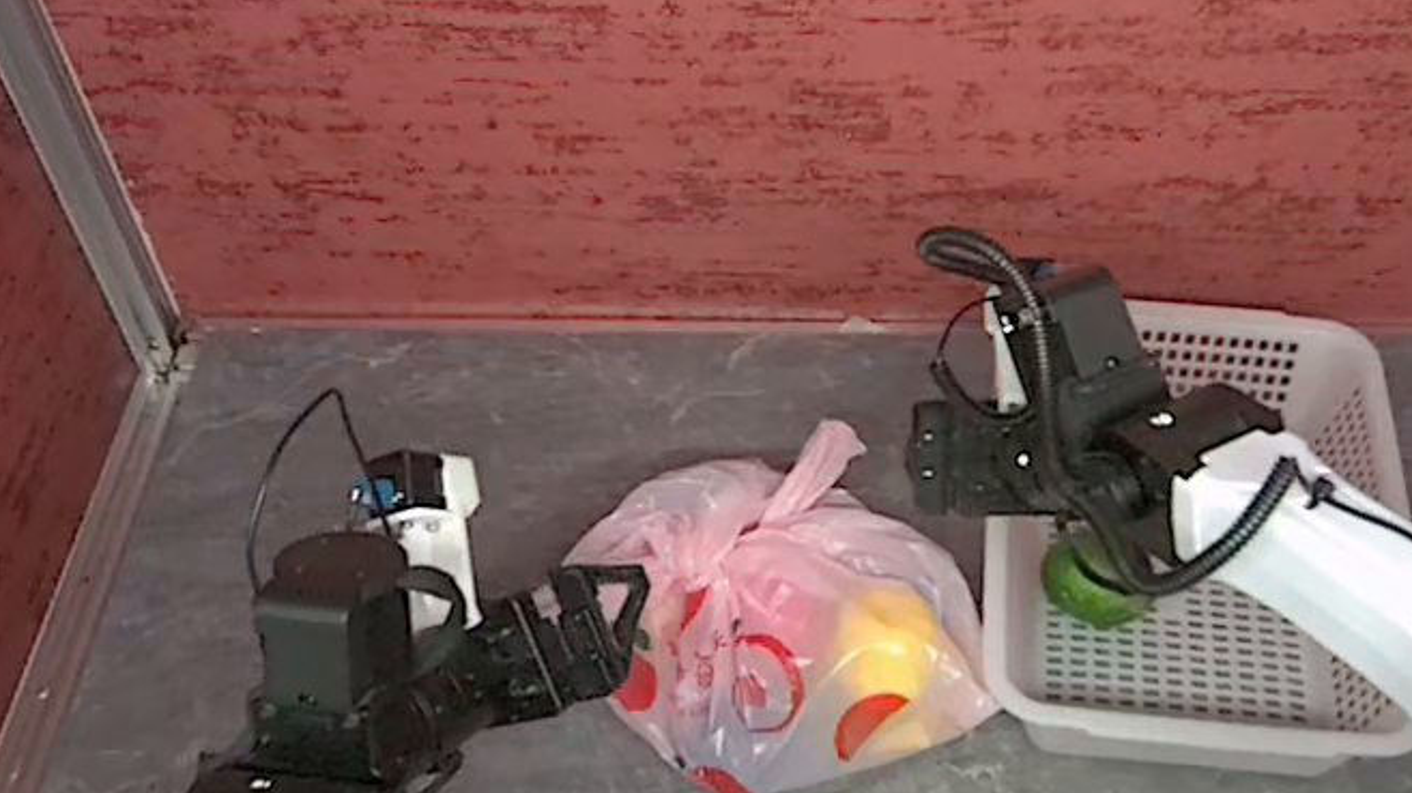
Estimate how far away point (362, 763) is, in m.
0.670
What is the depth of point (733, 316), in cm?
127.8
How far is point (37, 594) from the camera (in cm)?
111.3
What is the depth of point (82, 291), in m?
1.183
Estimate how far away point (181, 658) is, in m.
1.043
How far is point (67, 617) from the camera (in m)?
1.121
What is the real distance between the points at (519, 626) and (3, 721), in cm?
52.2
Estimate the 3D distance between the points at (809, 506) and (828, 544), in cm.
3.7
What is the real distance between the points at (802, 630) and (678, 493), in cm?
13.1
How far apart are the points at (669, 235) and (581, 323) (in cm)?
13.0
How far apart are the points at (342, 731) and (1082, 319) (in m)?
0.393
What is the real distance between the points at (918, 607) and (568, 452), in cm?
34.0
